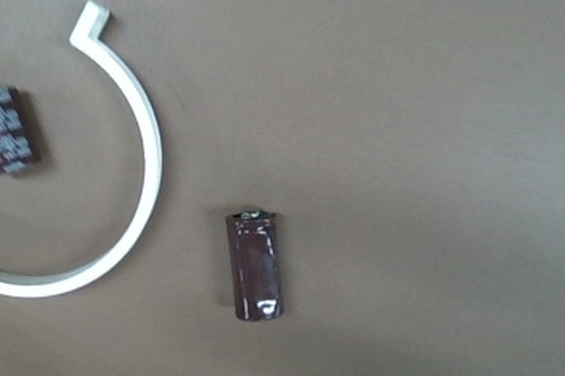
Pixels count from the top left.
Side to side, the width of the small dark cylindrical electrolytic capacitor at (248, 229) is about 1 inch.
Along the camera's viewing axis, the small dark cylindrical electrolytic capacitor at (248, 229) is 14 inches out.
